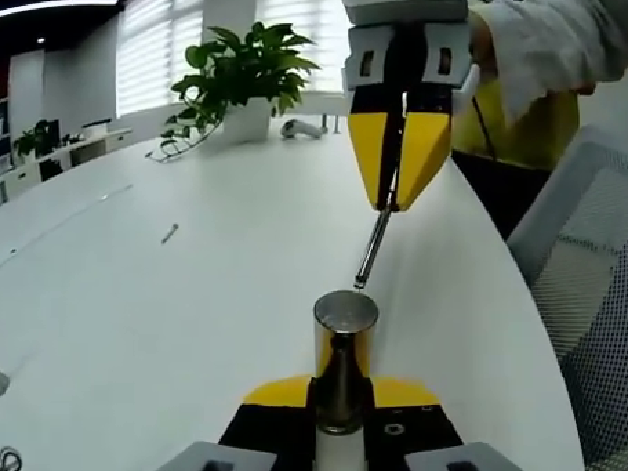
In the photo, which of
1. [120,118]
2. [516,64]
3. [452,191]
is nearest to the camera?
[516,64]

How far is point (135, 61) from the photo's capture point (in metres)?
2.722

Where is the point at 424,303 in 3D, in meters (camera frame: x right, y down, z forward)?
(0.074, 0.045, 0.181)

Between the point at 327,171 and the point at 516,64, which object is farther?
the point at 327,171

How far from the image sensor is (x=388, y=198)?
0.432 feet

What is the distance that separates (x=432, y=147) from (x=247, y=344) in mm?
138

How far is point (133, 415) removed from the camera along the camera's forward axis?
0.334ft

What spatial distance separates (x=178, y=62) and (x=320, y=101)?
1.785 meters

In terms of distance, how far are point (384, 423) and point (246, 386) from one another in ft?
0.258

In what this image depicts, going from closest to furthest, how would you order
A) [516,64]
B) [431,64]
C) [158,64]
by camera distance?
[431,64] → [516,64] → [158,64]

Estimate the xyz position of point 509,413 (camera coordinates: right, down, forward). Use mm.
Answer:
(95, 87, 99)

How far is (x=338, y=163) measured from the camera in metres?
0.533

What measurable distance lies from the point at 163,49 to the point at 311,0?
6.064 feet

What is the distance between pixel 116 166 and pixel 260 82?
17.50 inches

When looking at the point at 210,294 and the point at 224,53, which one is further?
the point at 224,53

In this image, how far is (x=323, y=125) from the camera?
39.32 inches

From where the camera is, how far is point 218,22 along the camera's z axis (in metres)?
2.185

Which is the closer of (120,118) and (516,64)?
(516,64)

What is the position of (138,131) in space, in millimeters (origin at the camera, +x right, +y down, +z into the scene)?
(-2255, -1333, 3070)

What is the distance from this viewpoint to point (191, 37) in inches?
94.44

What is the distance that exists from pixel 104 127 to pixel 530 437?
4010 mm

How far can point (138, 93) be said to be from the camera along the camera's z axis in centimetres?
289.1

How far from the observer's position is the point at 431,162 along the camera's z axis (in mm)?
118
